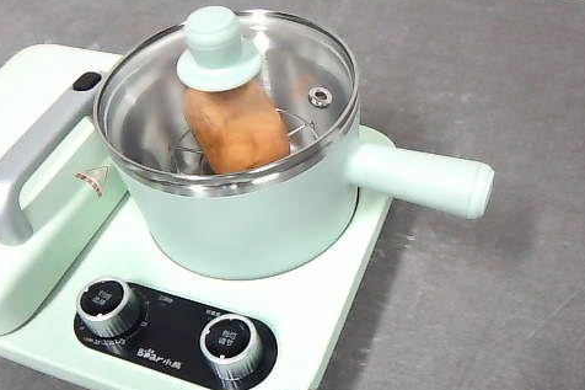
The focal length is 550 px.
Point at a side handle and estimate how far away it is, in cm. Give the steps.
Pixel: (423, 183)
Endpoints: (349, 154), (489, 195)
Apparent size = sqrt((489 - 349)**2 + (195 - 154)**2) = 146 px
Physical size ~ 8.3 cm
Depth = focal length * physical size / apparent size = 550 * 8.3 / 146 = 31.3 cm
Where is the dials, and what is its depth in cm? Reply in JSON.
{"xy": [229, 338], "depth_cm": 31.4}
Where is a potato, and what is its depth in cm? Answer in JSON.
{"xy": [236, 123], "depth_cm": 32.8}
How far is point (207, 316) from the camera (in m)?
0.344
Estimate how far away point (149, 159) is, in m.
0.360
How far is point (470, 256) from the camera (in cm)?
42.4
